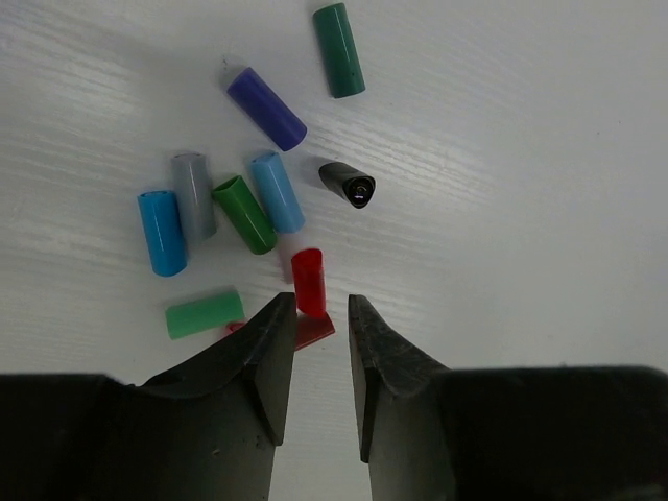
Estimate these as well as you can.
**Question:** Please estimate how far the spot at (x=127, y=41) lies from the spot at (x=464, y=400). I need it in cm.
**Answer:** 14.8

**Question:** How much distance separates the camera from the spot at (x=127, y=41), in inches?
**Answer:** 5.1

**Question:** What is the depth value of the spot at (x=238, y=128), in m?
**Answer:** 0.150

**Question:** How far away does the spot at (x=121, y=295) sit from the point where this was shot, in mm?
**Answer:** 158

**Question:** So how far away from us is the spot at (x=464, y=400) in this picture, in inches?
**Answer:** 1.3

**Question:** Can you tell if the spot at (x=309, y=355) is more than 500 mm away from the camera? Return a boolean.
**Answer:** False

